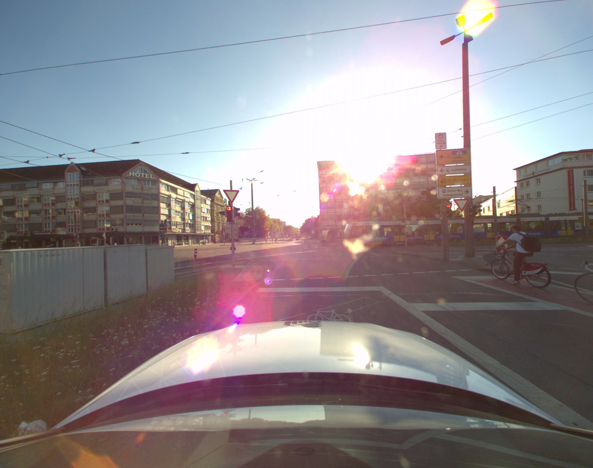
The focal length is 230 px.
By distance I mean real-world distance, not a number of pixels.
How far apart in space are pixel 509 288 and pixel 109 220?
212 feet

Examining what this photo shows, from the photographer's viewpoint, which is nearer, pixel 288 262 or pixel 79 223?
pixel 288 262

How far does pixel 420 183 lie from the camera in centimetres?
5234

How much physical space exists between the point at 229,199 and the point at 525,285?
11.9 meters

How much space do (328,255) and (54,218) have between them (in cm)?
6737

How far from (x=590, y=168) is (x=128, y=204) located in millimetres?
92317

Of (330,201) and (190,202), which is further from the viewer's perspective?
(190,202)

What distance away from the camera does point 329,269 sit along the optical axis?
10.1 m

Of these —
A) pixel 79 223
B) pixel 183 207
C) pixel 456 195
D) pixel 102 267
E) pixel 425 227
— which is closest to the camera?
pixel 102 267

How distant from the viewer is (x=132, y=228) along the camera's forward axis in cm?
5092

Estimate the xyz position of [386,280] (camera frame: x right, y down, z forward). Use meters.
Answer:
(3.02, 1.52, 7.51)

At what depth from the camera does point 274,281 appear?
7.67 metres

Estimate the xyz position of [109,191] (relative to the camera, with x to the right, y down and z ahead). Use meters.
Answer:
(-40.76, -9.18, 50.66)

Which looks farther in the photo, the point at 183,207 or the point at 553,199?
the point at 183,207

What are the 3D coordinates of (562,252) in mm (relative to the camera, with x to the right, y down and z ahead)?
(18003, 1230, 15051)

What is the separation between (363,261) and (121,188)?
187 ft

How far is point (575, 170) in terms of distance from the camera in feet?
137

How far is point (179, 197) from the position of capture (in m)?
63.4

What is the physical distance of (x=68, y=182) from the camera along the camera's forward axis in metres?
51.5

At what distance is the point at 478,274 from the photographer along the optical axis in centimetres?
822

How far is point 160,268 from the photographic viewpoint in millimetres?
5415

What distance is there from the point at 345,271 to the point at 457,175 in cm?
901

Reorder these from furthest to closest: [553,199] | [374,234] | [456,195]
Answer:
[553,199], [374,234], [456,195]
